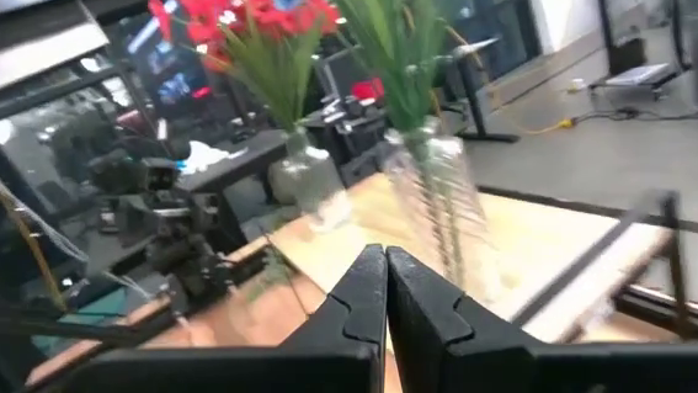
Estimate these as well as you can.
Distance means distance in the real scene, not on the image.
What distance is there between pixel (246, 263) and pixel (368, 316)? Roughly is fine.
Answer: roughly 3 ft
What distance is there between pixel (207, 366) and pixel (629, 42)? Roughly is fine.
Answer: roughly 13 ft
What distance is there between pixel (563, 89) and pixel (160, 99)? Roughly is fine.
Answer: roughly 12 ft
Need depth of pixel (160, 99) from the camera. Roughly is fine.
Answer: roughly 5 ft
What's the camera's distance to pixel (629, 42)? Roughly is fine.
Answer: roughly 10 ft
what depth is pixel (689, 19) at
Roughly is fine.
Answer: roughly 8 ft
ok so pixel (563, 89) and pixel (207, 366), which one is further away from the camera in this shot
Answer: pixel (563, 89)
